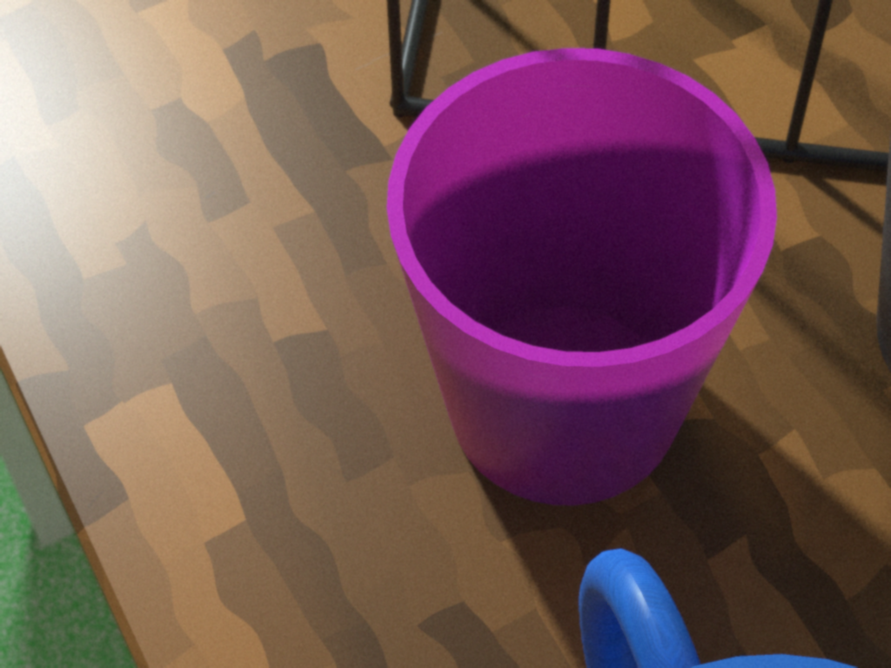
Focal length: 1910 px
Input: Could you estimate how far the cup @ (577, 260) is from the camera? [inches]
Output: Estimated at 16.7 inches.
Input: How wide should I open the fingers to get around the cup @ (577, 260)? [inches]
Output: Approximately 2.8 inches.
